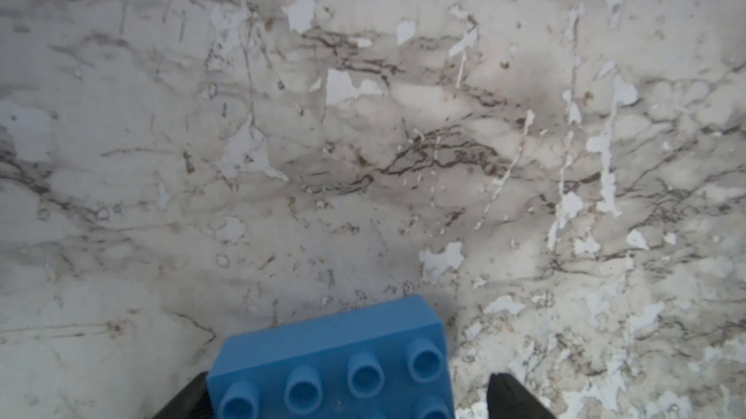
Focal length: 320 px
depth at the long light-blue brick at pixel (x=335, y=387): 0.08 metres
